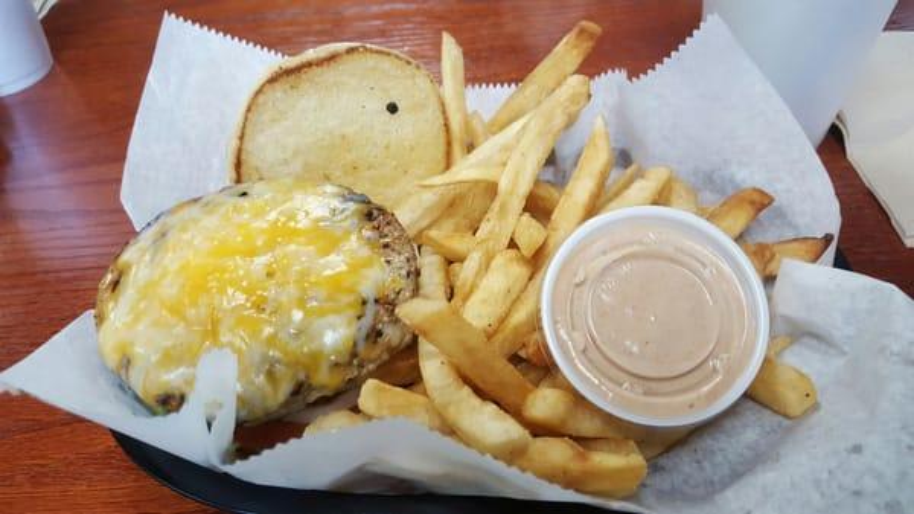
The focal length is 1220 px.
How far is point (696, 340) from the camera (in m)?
0.387
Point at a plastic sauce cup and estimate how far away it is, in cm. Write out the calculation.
Location: (680, 310)
Edges: (558, 252), (750, 380)
Span in pixels = √((750 - 558)² + (380 - 252)²) = 231 px
Actual span ≈ 7.4 cm
Distance from the camera = focal length × actual span / span in pixels = 1220 × 7.4 / 231 = 39.1 cm
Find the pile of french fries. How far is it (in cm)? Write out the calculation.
Location: (508, 273)
Edges: (530, 470), (581, 22)
Span in pixels = √((581 - 530)² + (470 - 22)²) = 451 px
Actual span ≈ 14.8 cm
Distance from the camera = focal length × actual span / span in pixels = 1220 × 14.8 / 451 = 40.0 cm
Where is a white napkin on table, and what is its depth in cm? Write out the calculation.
Location: (885, 128)
Edges: (882, 34), (905, 244)
Span in pixels = √((905 - 882)² + (244 - 34)²) = 211 px
Actual span ≈ 9.1 cm
Distance from the camera = focal length × actual span / span in pixels = 1220 × 9.1 / 211 = 52.6 cm
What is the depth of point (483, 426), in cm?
36.0
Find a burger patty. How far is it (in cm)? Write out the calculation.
Location: (258, 295)
Edges: (96, 325), (416, 264)
Span in pixels = √((416 - 96)² + (325 - 264)²) = 326 px
Actual span ≈ 10.3 cm
Distance from the camera = focal length × actual span / span in pixels = 1220 × 10.3 / 326 = 38.5 cm
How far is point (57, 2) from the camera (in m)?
0.639
